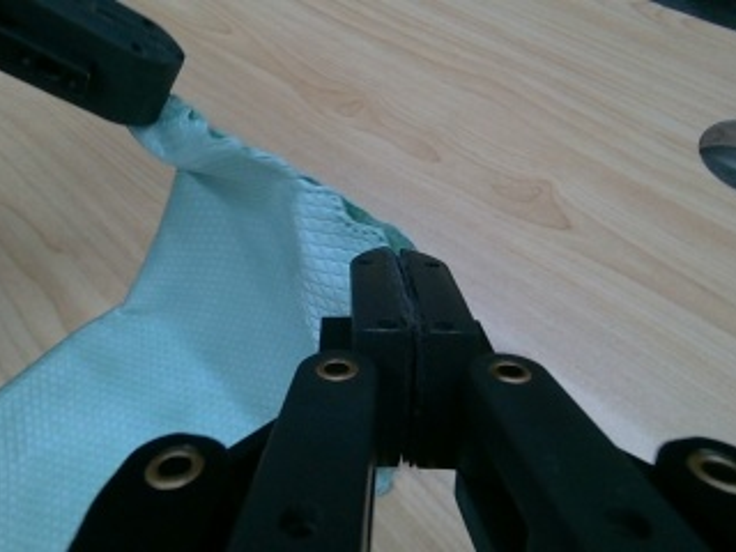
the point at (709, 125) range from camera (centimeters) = 24.5
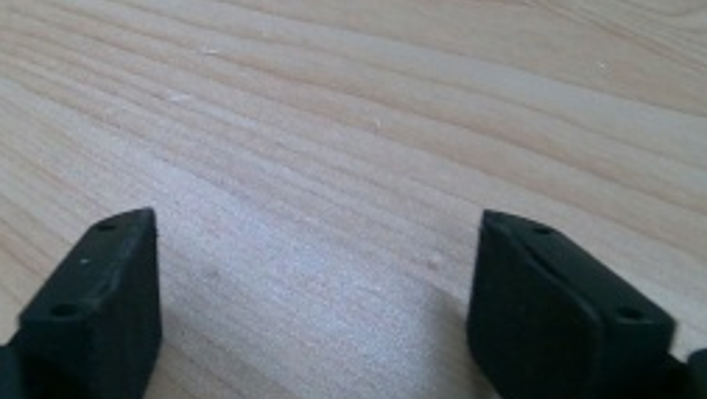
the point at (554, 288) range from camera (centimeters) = 7.5
